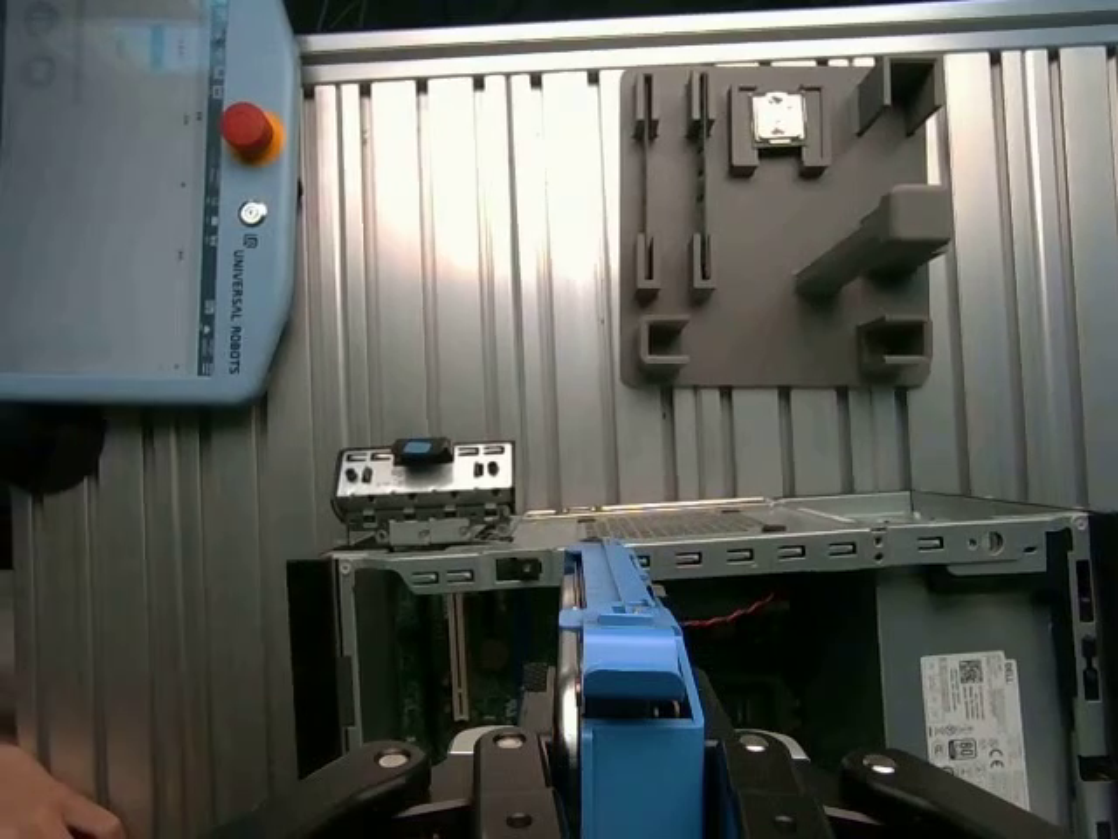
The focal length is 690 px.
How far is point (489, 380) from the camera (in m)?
0.473
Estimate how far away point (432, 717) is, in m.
0.444
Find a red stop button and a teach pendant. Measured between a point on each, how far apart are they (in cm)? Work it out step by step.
Red stop button: at (245, 124), depth ≈ 42.4 cm
Teach pendant: at (121, 193), depth ≈ 45.0 cm
Difference across the image ≈ 9.9 cm
Depth difference = 45.0 − 42.4 = 2.6 cm
Straight-line distance = √(difference across the image² + depth difference²) = √(9.9² + 2.6²) = 10.2 cm
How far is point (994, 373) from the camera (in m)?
0.466
